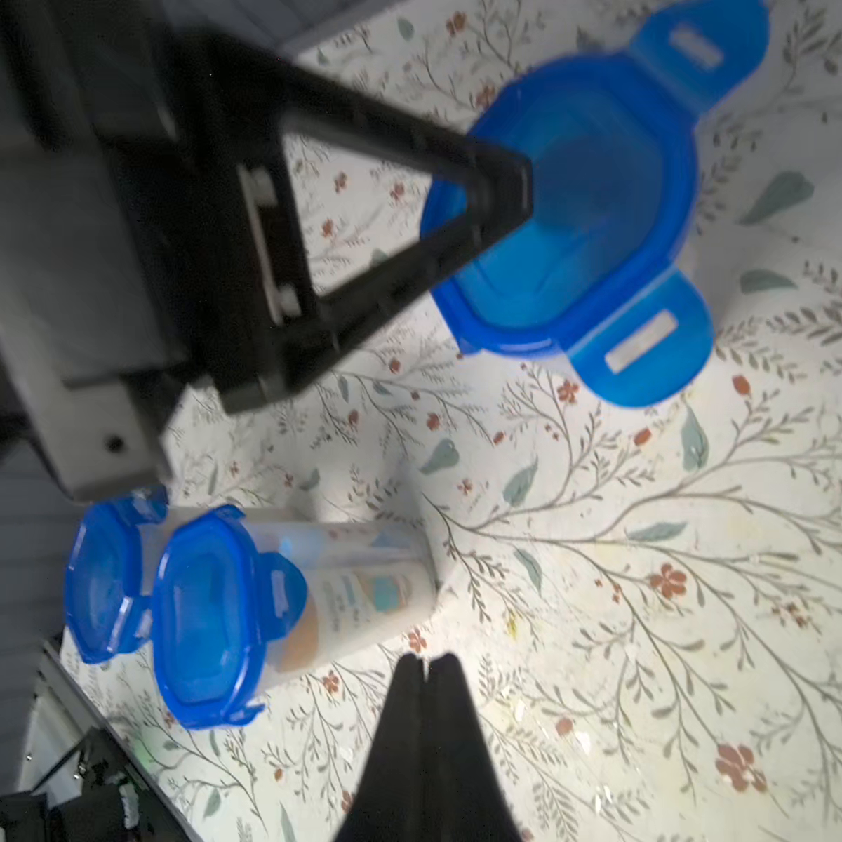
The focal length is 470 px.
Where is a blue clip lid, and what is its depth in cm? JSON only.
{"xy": [227, 598], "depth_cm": 20.7}
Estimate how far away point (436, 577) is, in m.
0.319
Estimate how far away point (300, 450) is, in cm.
41.9
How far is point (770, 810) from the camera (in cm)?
20.7
